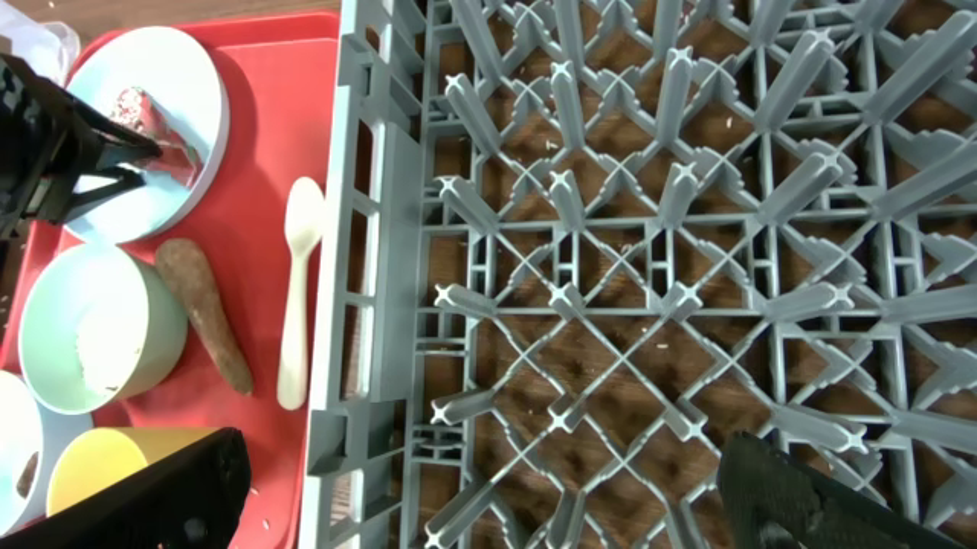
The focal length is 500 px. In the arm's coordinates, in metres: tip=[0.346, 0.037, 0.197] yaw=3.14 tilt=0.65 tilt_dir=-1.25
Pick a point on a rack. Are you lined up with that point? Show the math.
Rack: pixel (641, 229)
Where the gripper would land if lowered straight down: (565, 394)
Error right in the picture: about 0.046 m
Error up in the picture: about 0.093 m
Picture right, in the arm's axes = (cos(yaw), sin(yaw)) = (cos(3.14), sin(3.14)) = (-1.000, 0.002)
Picture up, in the arm's axes = (-sin(yaw), cos(yaw)) = (-0.002, -1.000)
Move = error right * picture right + error up * picture up = 0.046 * (-1.000, 0.002) + 0.093 * (-0.002, -1.000) = (-0.046, -0.093) m
New position = tip + move = (0.346, 0.037) + (-0.046, -0.093) = (0.300, -0.056) m
Distance to move = sqrt((-0.046)^2 + (-0.093)^2) = 0.104 m
Lined up (within 0.02 m)? 0.104 >= 0.02, so no
